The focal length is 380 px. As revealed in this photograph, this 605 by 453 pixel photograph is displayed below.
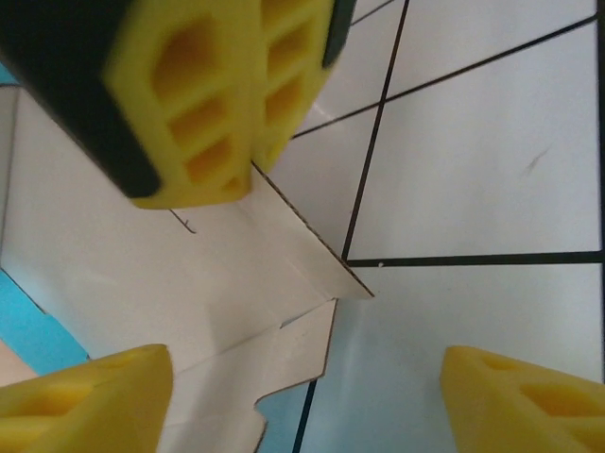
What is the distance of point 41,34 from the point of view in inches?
1.25

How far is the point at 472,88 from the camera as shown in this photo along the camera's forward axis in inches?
6.70

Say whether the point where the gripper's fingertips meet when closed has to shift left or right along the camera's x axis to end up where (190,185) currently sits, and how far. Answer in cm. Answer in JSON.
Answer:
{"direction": "left", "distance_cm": 2.1}

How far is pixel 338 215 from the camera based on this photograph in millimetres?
197

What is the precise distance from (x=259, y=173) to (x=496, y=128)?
115 mm

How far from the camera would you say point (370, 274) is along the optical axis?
0.539ft

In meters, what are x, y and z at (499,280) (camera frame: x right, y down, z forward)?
(0.066, 0.017, 0.124)

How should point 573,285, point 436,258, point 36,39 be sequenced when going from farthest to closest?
point 436,258, point 573,285, point 36,39

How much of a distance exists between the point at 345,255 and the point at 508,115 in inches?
3.58

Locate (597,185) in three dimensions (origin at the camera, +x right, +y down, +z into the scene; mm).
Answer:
(93, -13, 115)

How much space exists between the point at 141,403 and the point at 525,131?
0.505 feet

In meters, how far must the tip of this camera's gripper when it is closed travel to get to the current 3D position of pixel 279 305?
0.035

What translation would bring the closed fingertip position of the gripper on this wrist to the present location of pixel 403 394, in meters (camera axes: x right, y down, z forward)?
(0.034, 0.024, 0.036)

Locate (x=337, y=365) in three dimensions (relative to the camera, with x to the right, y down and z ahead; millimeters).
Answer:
(15, 57, 155)

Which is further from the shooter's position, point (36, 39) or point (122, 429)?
point (122, 429)

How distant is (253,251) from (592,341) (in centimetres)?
9.8

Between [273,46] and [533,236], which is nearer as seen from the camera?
[273,46]

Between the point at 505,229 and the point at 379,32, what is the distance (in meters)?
0.181

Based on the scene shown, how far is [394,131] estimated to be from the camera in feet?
0.641

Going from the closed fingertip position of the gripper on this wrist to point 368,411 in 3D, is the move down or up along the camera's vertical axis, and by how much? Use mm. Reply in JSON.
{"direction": "down", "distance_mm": 33}

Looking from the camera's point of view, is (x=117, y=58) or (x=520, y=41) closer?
(x=117, y=58)

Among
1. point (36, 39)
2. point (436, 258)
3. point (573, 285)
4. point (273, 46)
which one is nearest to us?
point (36, 39)

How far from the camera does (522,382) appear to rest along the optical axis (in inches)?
2.79

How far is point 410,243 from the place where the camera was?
0.512 feet

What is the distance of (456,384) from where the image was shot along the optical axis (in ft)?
0.285

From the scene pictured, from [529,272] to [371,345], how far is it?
63mm

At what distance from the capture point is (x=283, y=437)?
158 millimetres
